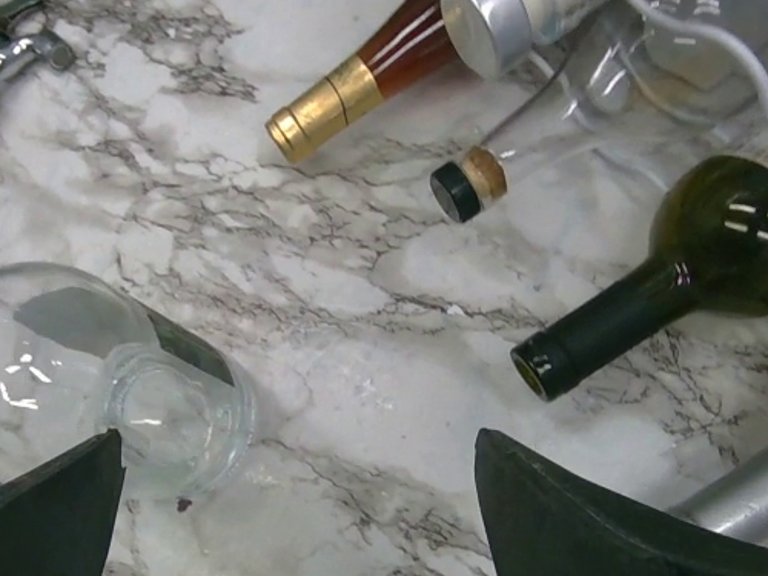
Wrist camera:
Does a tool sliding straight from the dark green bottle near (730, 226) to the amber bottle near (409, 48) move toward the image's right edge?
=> no
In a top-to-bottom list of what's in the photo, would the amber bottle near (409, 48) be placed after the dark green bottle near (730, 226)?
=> no
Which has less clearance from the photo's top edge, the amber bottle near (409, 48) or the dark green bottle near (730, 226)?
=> the amber bottle
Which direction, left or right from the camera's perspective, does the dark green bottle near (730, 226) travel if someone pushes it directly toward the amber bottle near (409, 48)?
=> left
